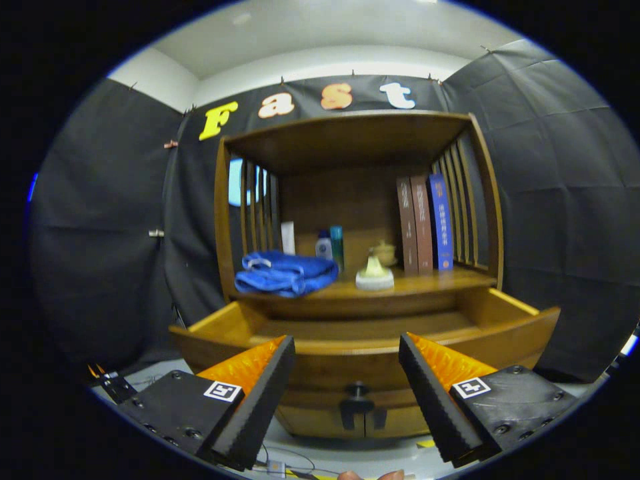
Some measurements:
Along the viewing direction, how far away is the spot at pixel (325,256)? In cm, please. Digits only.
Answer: 67.9
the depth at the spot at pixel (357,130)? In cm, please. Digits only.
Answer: 43.2
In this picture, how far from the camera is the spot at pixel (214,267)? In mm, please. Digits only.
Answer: 1174
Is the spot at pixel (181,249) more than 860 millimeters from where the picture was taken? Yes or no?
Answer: yes
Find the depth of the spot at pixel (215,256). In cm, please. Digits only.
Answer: 118.3
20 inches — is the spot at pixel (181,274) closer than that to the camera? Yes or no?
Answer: no
